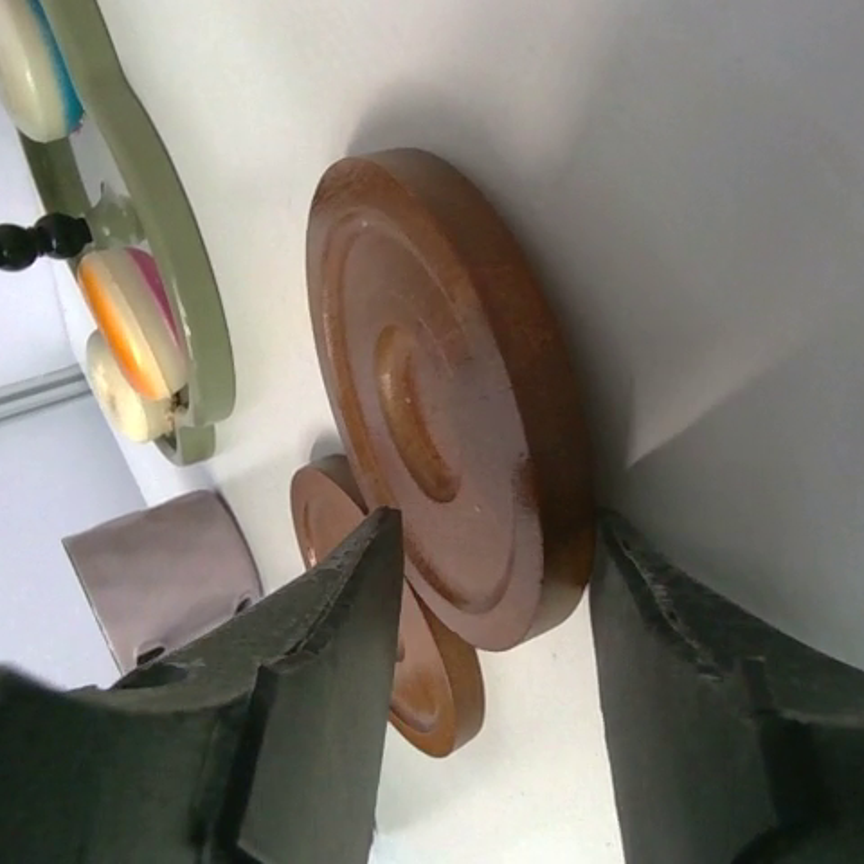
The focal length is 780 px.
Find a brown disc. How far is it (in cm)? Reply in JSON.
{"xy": [445, 359], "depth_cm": 14.4}
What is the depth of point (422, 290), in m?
0.14
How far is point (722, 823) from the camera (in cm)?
7.0
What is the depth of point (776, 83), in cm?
8.8
